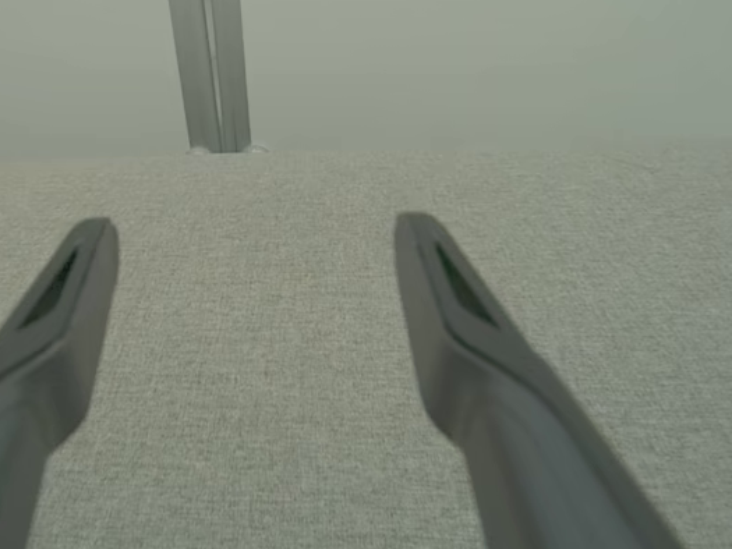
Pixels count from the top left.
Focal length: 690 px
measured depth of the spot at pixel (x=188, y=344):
297 mm
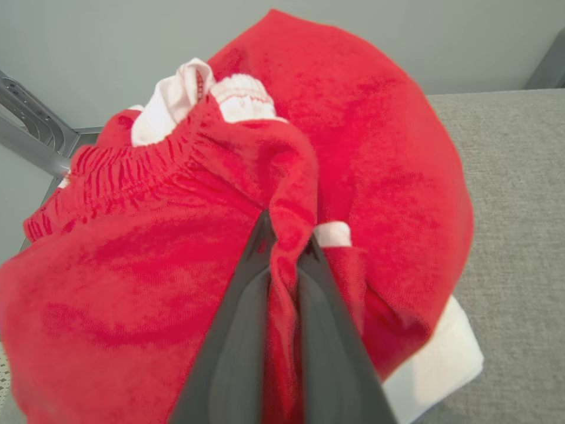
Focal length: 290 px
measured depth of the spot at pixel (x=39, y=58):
480 mm
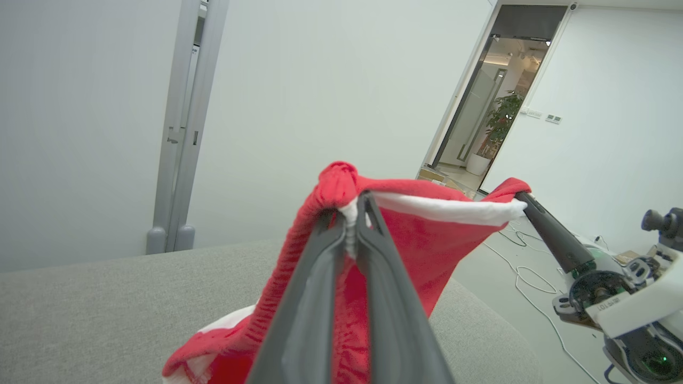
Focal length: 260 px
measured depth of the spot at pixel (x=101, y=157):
515 mm
